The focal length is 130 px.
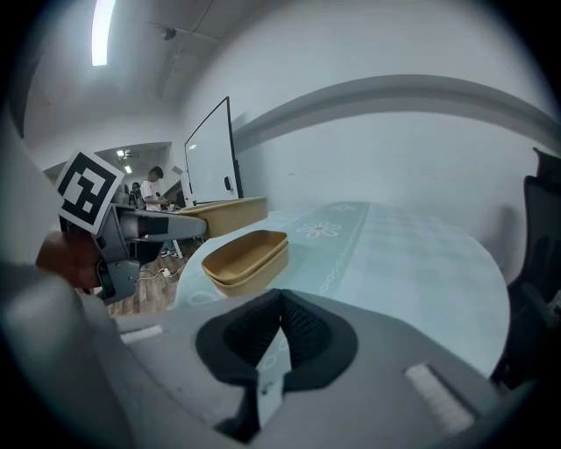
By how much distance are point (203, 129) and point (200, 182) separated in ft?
2.095

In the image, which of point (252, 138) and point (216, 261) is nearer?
point (216, 261)

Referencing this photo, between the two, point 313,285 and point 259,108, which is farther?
point 259,108

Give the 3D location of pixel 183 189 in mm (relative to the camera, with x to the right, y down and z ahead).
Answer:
(-2147, -756, 2474)

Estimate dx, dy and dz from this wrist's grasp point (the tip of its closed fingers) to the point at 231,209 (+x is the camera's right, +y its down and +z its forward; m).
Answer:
(-0.070, -0.077, 0.092)

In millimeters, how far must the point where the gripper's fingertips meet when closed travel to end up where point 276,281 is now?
145

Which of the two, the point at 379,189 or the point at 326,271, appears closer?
the point at 326,271

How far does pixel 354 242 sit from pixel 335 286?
18.0 centimetres

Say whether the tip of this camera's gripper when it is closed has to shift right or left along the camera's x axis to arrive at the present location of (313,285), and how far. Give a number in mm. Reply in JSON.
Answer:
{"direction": "right", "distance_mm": 64}

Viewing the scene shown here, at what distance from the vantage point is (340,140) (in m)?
0.763

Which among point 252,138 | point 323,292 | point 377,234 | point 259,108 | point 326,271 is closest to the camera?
point 323,292

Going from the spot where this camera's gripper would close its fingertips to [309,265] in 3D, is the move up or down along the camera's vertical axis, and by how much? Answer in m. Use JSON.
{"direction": "down", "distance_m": 0.036}

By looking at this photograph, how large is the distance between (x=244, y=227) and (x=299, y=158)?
0.736 meters

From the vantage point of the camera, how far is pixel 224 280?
17.3 cm

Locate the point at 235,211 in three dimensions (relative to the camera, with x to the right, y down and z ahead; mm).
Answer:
(-74, -20, 205)

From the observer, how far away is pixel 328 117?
746 mm

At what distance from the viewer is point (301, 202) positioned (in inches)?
43.47

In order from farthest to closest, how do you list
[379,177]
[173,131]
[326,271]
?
[173,131] → [379,177] → [326,271]

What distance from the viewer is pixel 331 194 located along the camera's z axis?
0.929 metres

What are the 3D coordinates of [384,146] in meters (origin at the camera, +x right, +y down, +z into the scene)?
(0.630, -0.472, 0.616)

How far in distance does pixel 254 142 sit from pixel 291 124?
444 millimetres

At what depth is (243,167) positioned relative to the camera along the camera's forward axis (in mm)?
1398

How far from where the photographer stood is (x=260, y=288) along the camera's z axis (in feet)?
0.710

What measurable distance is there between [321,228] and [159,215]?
1.493 ft

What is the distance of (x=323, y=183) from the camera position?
941 mm

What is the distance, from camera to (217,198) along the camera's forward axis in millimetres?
1294

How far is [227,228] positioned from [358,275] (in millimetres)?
246
